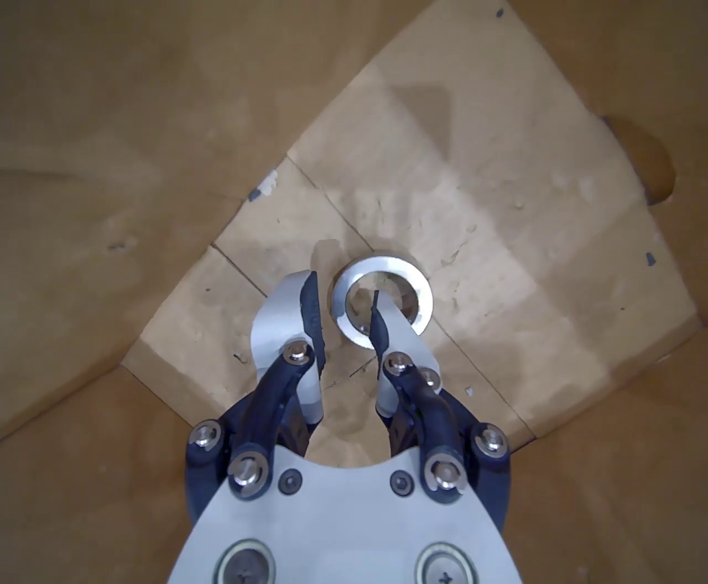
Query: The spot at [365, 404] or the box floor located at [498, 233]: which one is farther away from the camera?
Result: spot at [365, 404]
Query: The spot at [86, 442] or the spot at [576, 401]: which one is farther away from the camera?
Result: spot at [576, 401]
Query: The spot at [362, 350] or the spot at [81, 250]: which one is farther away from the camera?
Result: spot at [362, 350]
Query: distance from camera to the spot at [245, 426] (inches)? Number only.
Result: 2.6
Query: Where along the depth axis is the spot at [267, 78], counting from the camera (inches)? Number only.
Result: 2.9
